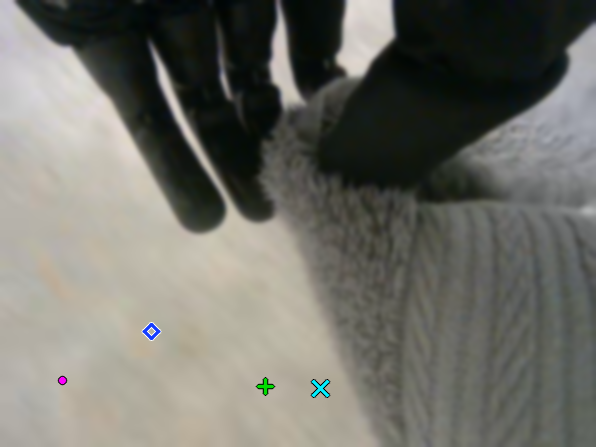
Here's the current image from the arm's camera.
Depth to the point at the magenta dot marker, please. ~17.8 inches.
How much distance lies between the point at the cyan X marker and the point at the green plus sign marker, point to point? ~2.8 inches.
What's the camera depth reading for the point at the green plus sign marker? ~18.5 inches.
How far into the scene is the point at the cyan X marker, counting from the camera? ~18.7 inches.
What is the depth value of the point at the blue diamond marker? ~18.9 inches.
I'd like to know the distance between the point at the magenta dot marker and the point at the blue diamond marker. ~4.6 inches.
